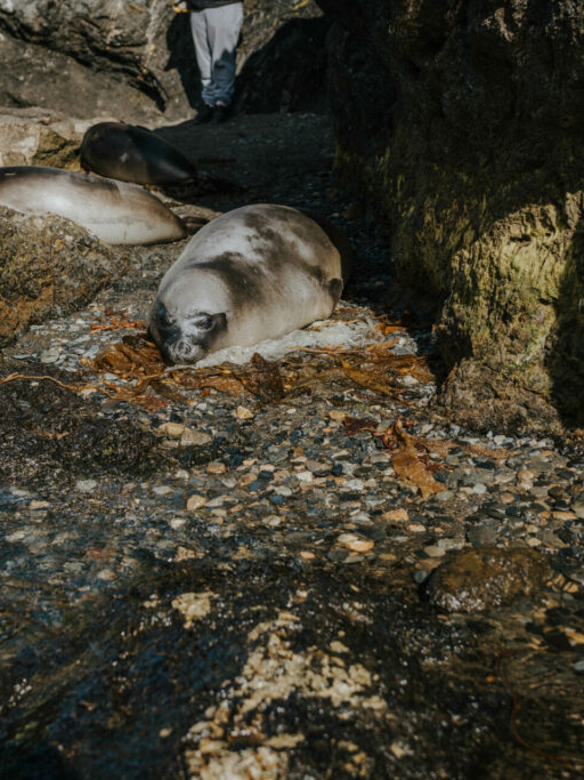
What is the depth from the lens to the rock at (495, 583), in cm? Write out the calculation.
Opposite edges: (424, 584), (551, 572)
Actual size parallel to the image plane ≈ 38.4 cm
Apparent size = √((551 - 424)² + (584 - 572)²) = 128 px
Focal length ≈ 840 px
Distance = focal length × actual size / apparent size = 840 × 38.4 / 128 = 252.0 cm
